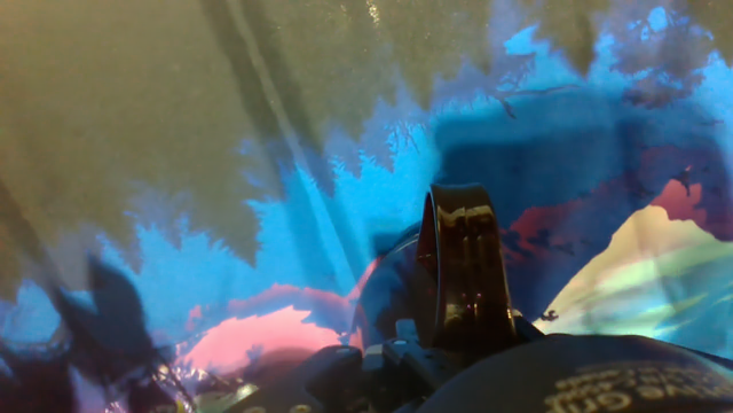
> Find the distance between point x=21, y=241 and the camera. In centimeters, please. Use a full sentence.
The range from the camera to point x=21, y=241 is 39.7 cm.
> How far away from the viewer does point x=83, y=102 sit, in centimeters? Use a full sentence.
The z-distance from the camera to point x=83, y=102 is 36.5 cm.
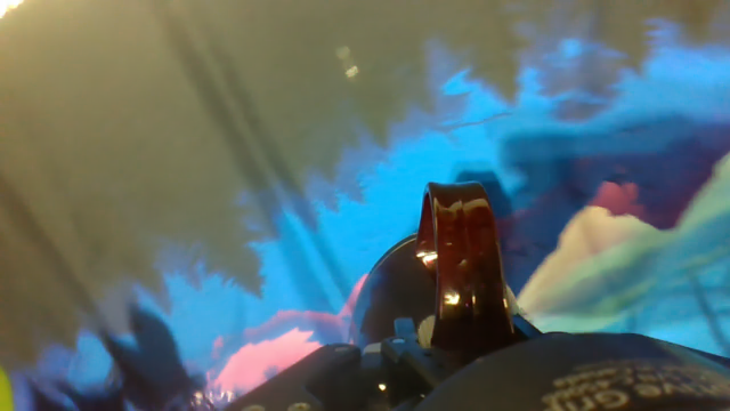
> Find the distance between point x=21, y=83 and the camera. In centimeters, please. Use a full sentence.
The range from the camera to point x=21, y=83 is 44.4 cm.
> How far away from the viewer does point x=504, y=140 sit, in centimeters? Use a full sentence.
The z-distance from the camera to point x=504, y=140 is 42.1 cm.
